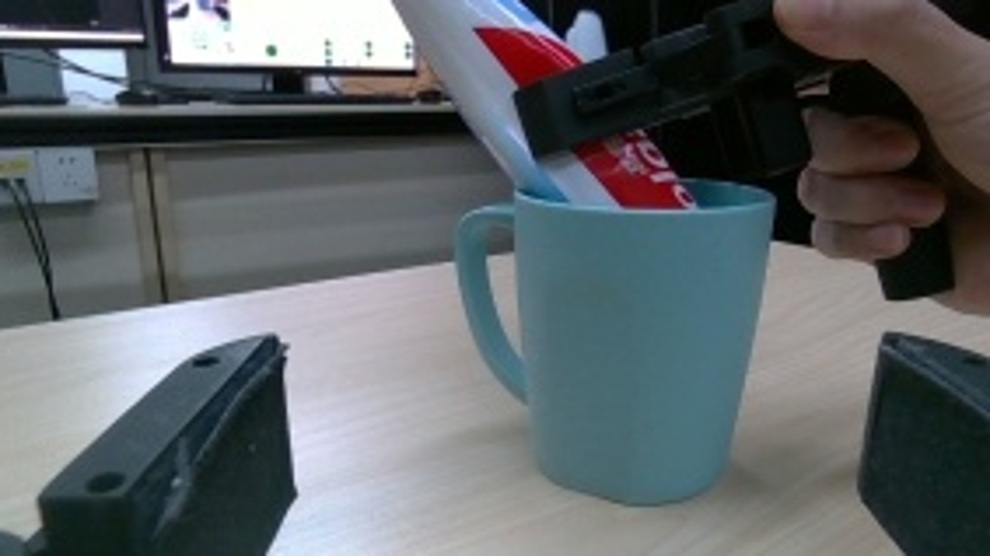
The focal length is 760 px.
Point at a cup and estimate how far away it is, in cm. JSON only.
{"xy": [638, 278], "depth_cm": 22.8}
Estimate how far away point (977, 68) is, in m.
0.196
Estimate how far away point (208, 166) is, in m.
1.400
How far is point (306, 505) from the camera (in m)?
0.255
